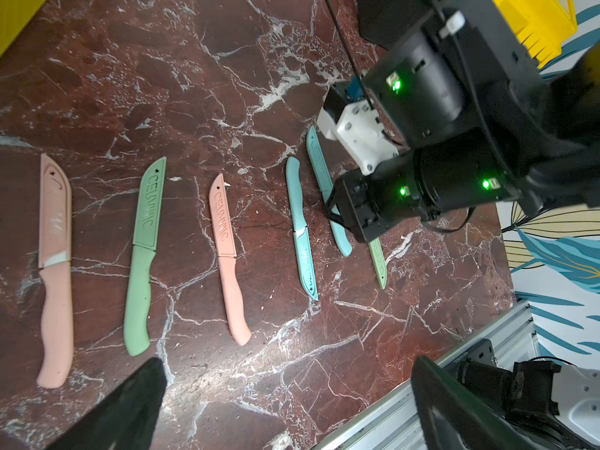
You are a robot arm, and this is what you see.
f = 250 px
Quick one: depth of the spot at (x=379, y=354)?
It's roughly 36.8 cm from the lens.
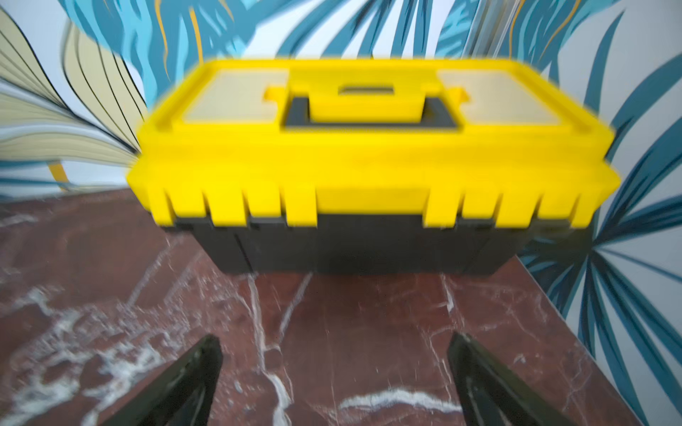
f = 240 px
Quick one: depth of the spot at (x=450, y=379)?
It's roughly 22.6 cm from the lens.
